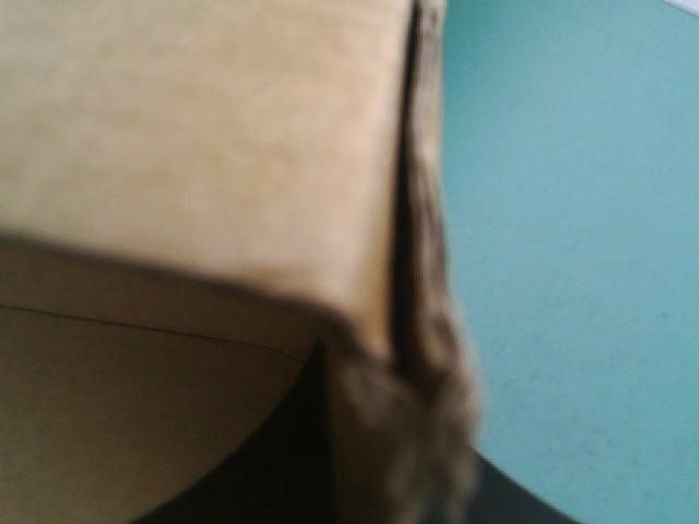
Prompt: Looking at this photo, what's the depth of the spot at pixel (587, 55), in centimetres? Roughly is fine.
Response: roughly 32 centimetres

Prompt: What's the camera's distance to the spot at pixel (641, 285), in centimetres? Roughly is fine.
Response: roughly 25 centimetres

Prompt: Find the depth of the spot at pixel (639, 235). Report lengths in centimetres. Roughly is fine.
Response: roughly 27 centimetres

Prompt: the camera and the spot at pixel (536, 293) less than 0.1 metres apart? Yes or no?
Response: no

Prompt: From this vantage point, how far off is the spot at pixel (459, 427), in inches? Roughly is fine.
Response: roughly 9 inches

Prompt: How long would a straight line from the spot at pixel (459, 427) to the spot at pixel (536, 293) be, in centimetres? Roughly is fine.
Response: roughly 7 centimetres

